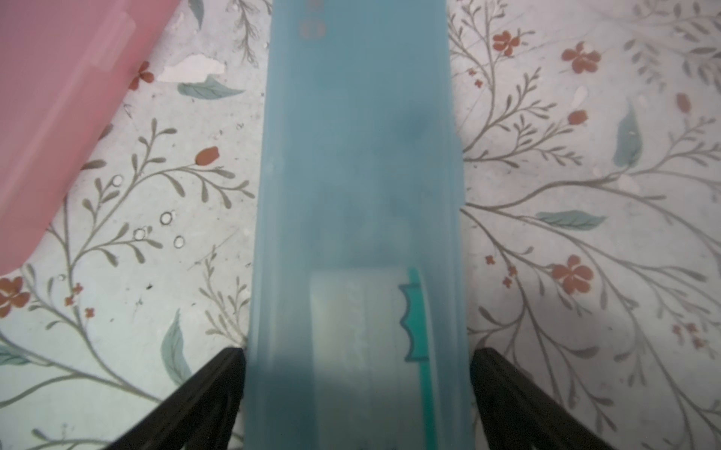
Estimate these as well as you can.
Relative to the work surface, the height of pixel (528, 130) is 0.0in.
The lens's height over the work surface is 4.3in.
